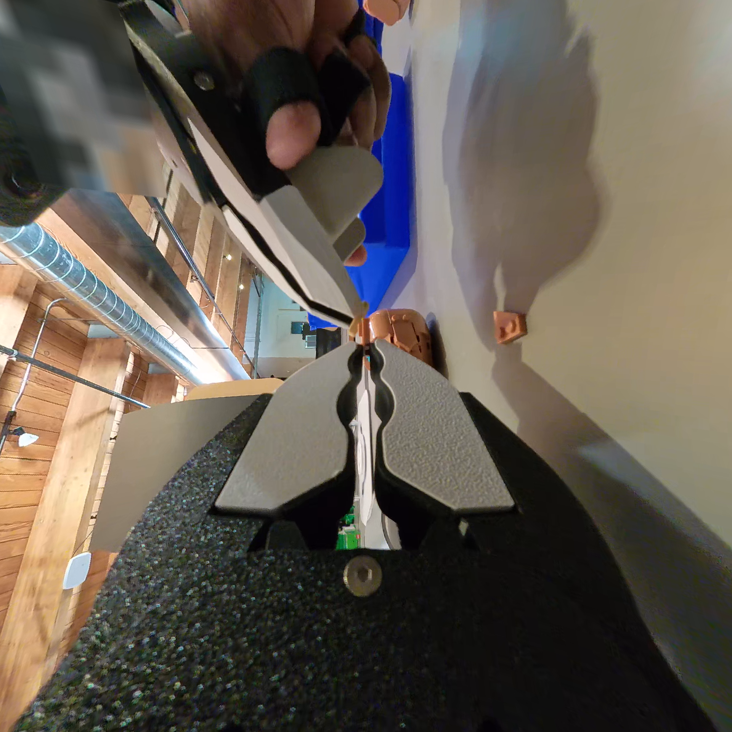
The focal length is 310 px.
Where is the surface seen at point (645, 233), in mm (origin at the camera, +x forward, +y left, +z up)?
(77, -70, 33)

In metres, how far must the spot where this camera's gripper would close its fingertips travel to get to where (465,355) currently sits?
0.065

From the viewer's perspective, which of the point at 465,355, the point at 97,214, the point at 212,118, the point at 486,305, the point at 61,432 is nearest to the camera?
the point at 212,118

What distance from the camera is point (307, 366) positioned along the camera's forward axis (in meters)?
0.108

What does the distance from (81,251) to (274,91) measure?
3570 mm

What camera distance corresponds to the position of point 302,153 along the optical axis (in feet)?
0.365

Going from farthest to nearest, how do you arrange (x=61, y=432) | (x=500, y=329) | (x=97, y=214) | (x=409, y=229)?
1. (x=61, y=432)
2. (x=97, y=214)
3. (x=409, y=229)
4. (x=500, y=329)

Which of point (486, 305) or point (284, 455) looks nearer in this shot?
point (284, 455)

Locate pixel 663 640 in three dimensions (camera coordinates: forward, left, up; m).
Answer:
(0.071, -0.069, -0.064)

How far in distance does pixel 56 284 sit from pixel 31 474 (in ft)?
6.087

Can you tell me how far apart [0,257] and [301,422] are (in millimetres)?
3431

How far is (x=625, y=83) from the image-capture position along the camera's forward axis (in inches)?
3.24

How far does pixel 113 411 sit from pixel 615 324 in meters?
4.263

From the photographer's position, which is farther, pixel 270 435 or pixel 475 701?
pixel 270 435

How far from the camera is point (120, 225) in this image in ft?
8.068

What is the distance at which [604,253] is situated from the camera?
0.088 meters

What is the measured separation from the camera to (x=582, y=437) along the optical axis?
9.5 centimetres

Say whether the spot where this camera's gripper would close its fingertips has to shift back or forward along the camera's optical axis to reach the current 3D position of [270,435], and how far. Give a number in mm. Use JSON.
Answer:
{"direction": "back", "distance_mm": 63}

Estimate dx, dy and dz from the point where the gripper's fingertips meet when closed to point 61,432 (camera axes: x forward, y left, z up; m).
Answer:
(2.917, 3.038, -0.676)

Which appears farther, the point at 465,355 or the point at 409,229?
the point at 409,229

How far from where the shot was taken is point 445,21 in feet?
0.681

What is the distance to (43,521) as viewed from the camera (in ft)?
9.159

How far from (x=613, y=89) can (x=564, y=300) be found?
0.189 ft

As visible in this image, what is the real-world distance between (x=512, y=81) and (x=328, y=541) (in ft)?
1.359

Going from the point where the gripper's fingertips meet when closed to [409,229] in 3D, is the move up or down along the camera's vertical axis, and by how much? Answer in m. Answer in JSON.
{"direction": "up", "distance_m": 0.119}

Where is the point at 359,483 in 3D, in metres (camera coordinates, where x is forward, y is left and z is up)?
(0.561, 0.012, -0.214)

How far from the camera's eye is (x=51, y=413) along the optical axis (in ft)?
9.788
